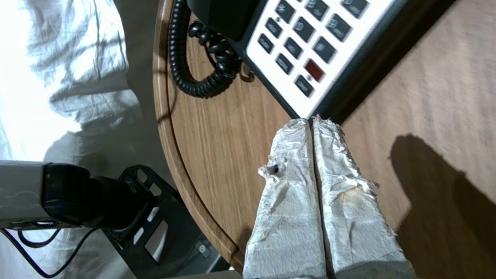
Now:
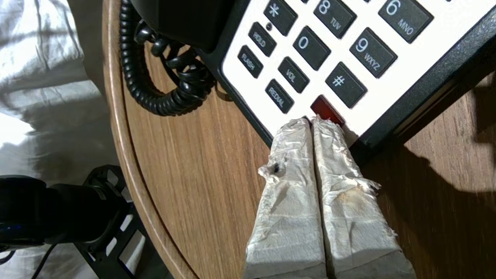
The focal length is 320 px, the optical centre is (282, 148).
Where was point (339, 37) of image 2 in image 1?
[320, 20]
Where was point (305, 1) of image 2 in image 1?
[299, 1]
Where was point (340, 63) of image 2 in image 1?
[320, 36]
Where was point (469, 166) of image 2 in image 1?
[408, 105]
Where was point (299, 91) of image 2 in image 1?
[296, 58]
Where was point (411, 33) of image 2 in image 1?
[357, 12]
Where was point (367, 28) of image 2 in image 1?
[334, 13]
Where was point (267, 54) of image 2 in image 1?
[277, 36]
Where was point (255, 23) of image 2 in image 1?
[269, 18]
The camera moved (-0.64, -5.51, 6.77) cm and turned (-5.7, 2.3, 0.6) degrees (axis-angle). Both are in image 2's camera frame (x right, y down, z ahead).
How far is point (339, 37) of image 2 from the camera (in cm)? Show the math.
Same point in image 1: (320, 20)
Lens distortion: small
With the camera's turn undone = (320, 20) rotated by (5.7, -2.3, -0.6) degrees = (307, -18)
Disparity in y = -18 - 37 = -55 px
Pixels from centre = -18 - 148 = -166 px
Depth = (focal length * move down - pixels from centre * move ahead) / disparity = (320 * (-5.51) - (-166) * 6.77) / (-55) = (-1763.2 - (-1123.82)) / (-55) = -639.38 / (-55) = 11.6 cm
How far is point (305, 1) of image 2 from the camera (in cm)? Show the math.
Same point in image 1: (299, 1)
Lens distortion: small
With the camera's turn undone = (299, 1) rotated by (5.7, -2.3, -0.6) degrees = (285, -39)
Disparity in y = -39 - 1 = -40 px
Pixels from centre = -39 - 148 = -187 px
Depth = (focal length * move down - pixels from centre * move ahead) / disparity = (320 * (-5.51) - (-187) * 6.77) / (-40) = (-1763.2 - (-1265.99)) / (-40) = -497.21 / (-40) = 12.4 cm
